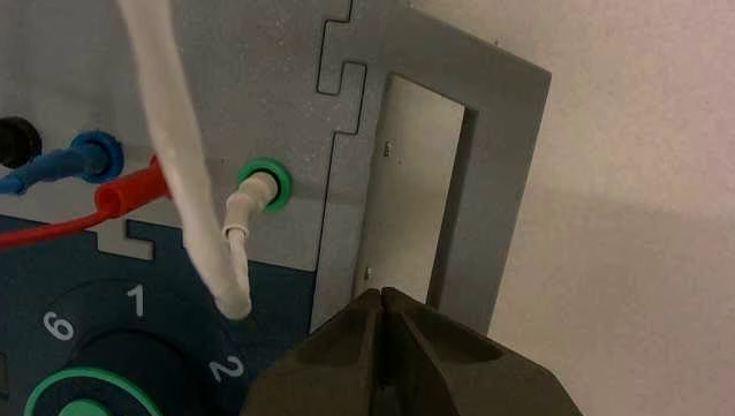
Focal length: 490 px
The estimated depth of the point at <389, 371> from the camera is 128mm.
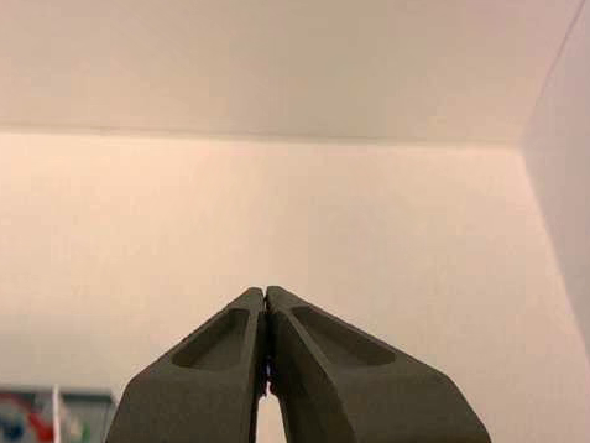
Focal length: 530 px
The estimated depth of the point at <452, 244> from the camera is 561mm.
